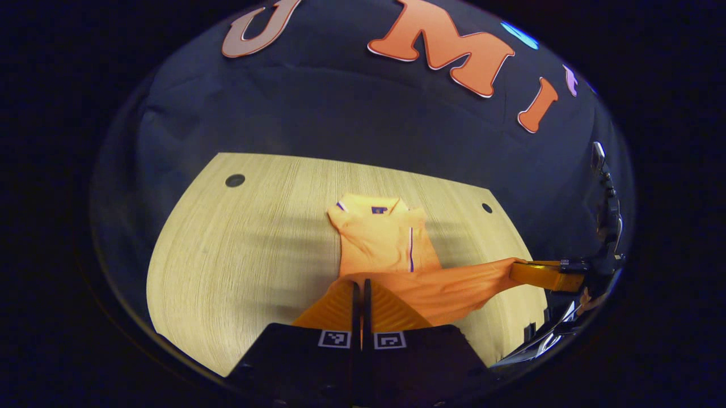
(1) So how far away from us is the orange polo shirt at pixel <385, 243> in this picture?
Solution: ~36.3 cm
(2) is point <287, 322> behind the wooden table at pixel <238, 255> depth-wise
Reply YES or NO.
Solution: NO
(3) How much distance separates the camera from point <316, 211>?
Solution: ~40.4 cm
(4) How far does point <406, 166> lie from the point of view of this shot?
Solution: ~60.3 cm
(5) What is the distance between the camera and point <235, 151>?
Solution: ~45.0 cm
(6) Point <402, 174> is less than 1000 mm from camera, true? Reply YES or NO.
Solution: YES
